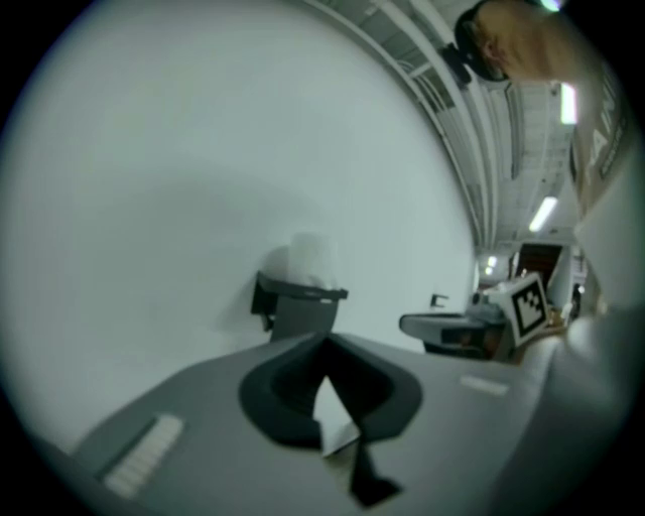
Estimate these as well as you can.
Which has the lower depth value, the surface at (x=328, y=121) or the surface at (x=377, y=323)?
The surface at (x=328, y=121).
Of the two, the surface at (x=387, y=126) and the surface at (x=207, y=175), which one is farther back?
The surface at (x=387, y=126).
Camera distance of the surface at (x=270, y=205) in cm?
30.7cm.
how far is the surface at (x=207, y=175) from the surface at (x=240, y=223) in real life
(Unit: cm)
11.7cm.
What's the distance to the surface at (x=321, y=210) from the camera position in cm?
37.9cm.
